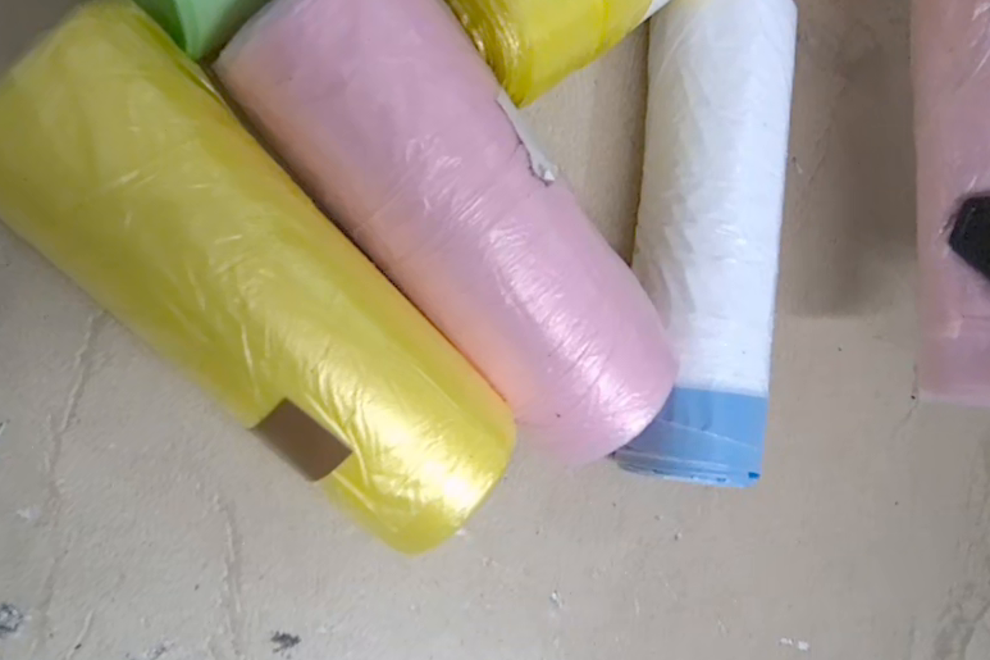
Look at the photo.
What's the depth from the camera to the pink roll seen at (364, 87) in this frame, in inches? 7 in
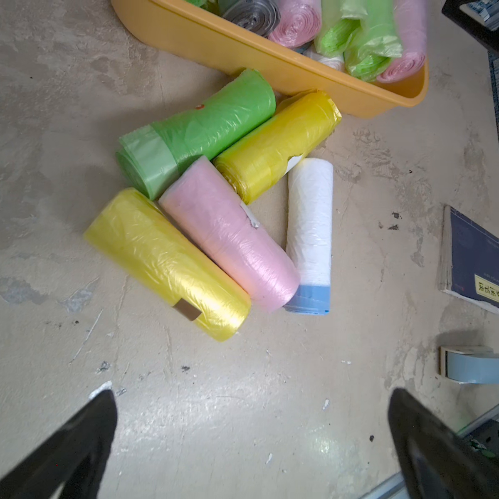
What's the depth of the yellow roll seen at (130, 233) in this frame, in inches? 7 in
